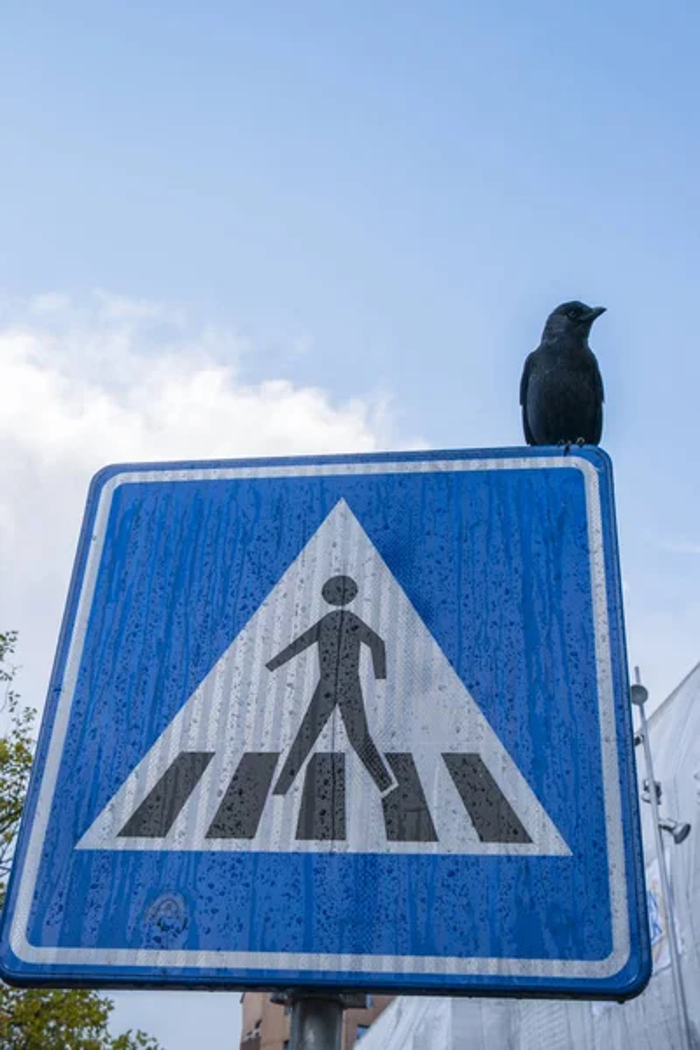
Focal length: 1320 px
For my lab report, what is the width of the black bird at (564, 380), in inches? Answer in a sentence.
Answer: The physical width of the black bird at (564, 380) comes out to 4.3 in.
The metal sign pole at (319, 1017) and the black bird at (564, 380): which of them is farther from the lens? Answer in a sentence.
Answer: Of the pair the metal sign pole at (319, 1017) and the black bird at (564, 380), the one farther out is the black bird.
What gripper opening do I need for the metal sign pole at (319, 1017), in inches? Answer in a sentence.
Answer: To grasp the metal sign pole at (319, 1017), the gripper must open about 2.2 in.
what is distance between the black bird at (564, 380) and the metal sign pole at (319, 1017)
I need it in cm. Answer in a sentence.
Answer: Measured in 3D, the distance from the black bird at (564, 380) to the metal sign pole at (319, 1017) is 101.9 cm.
